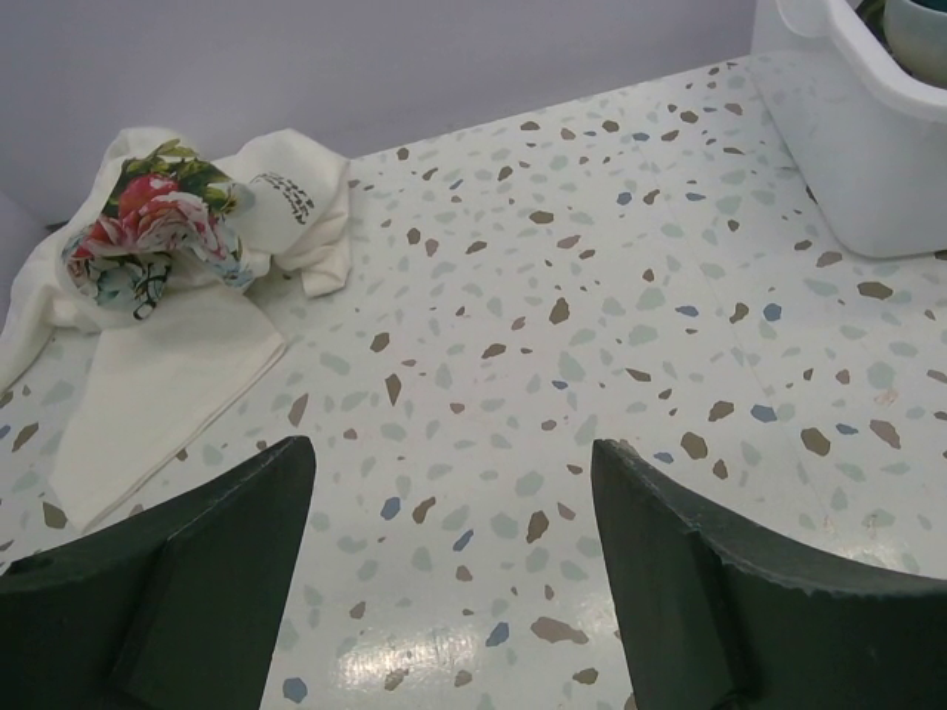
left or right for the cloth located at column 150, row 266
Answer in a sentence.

I'd say left.

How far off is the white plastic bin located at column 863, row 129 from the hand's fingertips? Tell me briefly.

Looks like 34.9 cm.

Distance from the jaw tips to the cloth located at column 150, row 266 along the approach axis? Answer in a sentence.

It's 27.1 cm.

